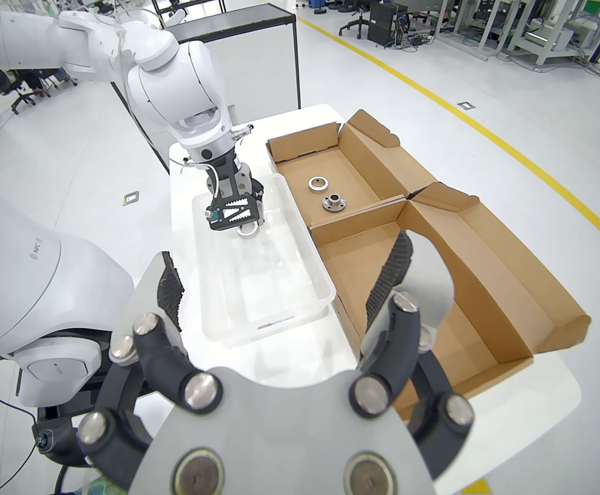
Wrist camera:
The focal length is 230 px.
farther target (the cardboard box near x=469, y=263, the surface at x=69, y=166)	surface at x=69, y=166
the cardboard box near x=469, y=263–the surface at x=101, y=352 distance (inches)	28.5
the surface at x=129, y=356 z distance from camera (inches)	2.9
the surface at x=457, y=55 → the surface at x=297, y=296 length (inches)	150.6
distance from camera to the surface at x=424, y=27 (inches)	122.4
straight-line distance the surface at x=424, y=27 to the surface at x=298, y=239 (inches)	179.5
